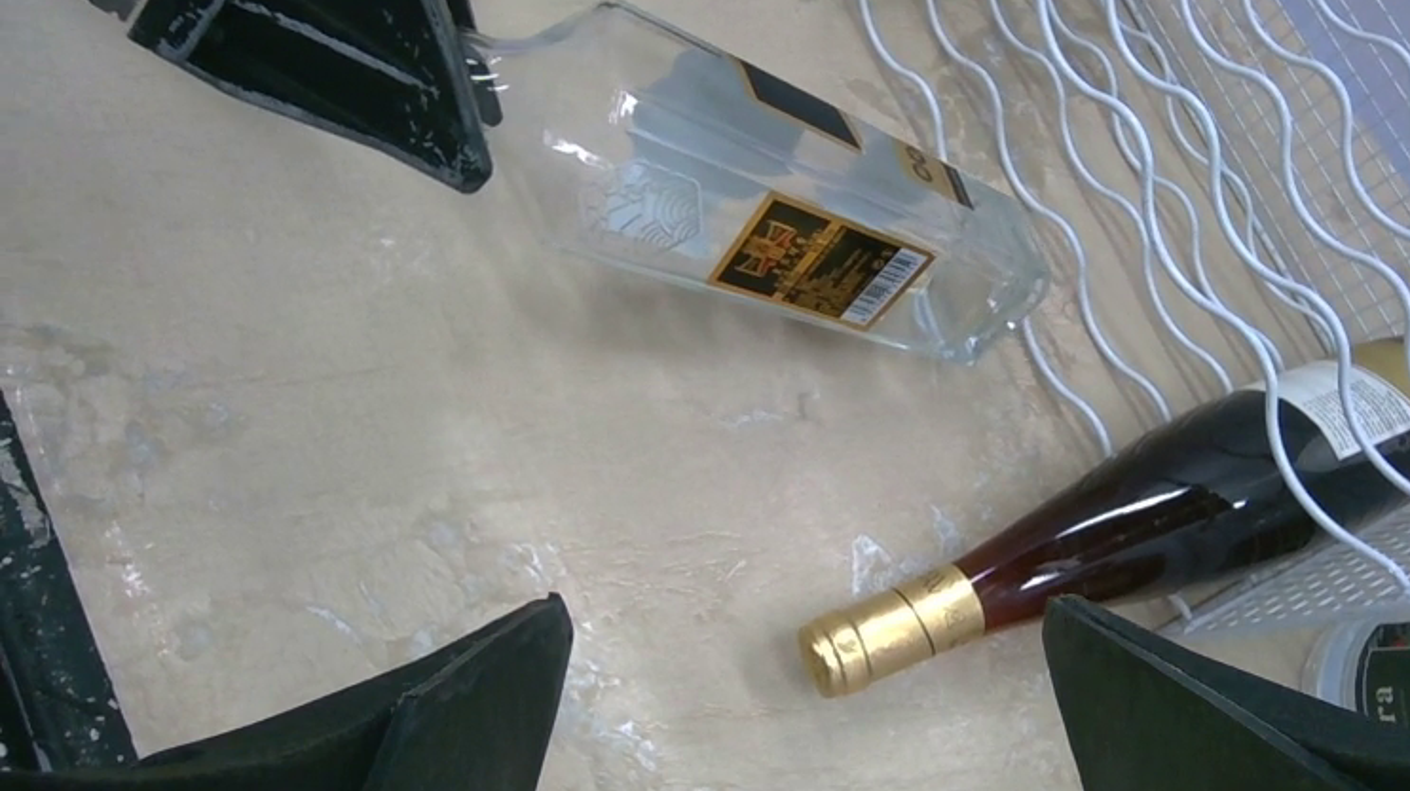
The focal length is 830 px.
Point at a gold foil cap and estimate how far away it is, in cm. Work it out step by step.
Position in the image: (919, 619)
Edges: (810, 667), (974, 593)
Apparent size = sqrt((974 - 810)**2 + (667 - 593)**2) = 180 px
Real size ~ 6.5 cm
Distance = focal length * real size / apparent size = 830 * 6.5 / 180 = 30.0 cm
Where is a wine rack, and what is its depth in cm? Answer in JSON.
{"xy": [1371, 116], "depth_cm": 39.6}
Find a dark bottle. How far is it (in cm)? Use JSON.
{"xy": [1181, 513], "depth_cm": 31.8}
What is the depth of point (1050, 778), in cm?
33.5
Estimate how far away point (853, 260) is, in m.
0.300
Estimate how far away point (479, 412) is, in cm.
31.9
